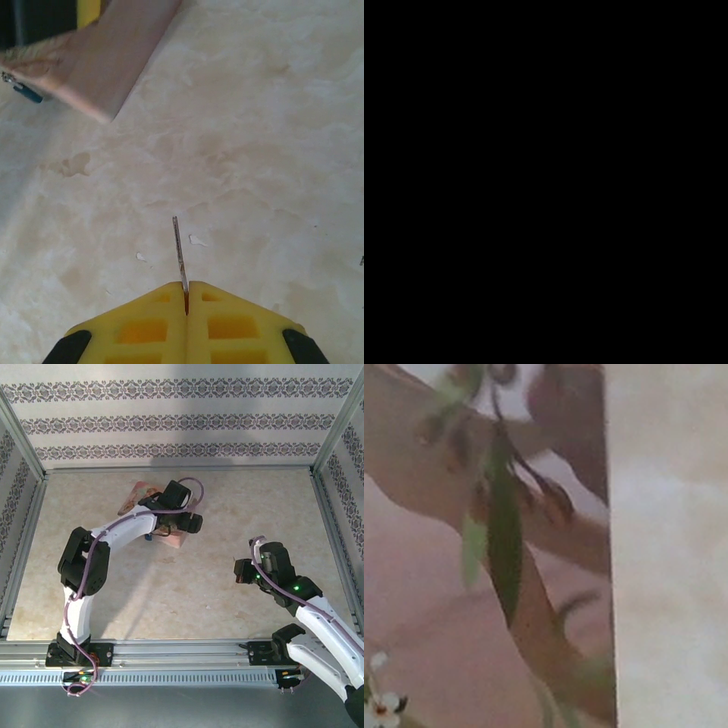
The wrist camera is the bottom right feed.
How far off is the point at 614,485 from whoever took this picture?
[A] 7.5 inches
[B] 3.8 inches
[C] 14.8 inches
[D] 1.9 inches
A
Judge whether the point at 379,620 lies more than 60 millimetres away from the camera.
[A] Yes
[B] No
A
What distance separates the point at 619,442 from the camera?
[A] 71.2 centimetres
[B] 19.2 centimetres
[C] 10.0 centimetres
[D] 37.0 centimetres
B
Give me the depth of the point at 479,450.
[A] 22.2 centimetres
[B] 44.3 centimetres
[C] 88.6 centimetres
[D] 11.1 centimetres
D
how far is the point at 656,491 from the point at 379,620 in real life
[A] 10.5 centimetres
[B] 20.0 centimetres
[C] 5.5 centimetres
A
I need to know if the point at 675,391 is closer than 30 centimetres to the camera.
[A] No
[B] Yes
B
